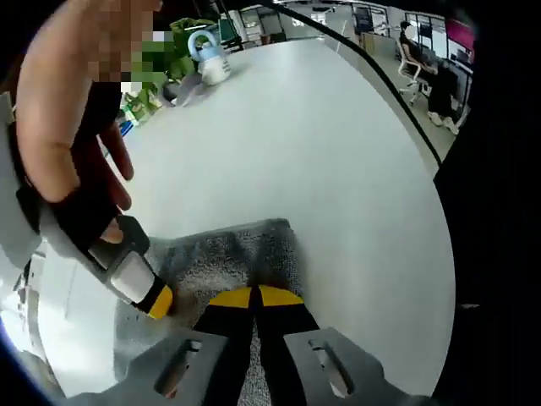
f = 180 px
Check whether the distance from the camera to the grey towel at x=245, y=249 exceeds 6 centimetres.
yes
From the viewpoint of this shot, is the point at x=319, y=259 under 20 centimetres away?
yes
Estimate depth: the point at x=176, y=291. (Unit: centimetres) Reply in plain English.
The range from the camera to the point at x=176, y=291 is 13 centimetres.
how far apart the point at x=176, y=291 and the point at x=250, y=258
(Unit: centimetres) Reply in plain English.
The actual distance between the point at x=176, y=291 and the point at x=250, y=258 is close to 7 centimetres.
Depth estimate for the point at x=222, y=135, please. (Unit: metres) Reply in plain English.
The z-distance from the camera to the point at x=222, y=135 is 0.26 metres.
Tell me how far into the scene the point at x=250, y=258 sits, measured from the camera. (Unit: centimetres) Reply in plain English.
The depth of the point at x=250, y=258 is 13 centimetres.
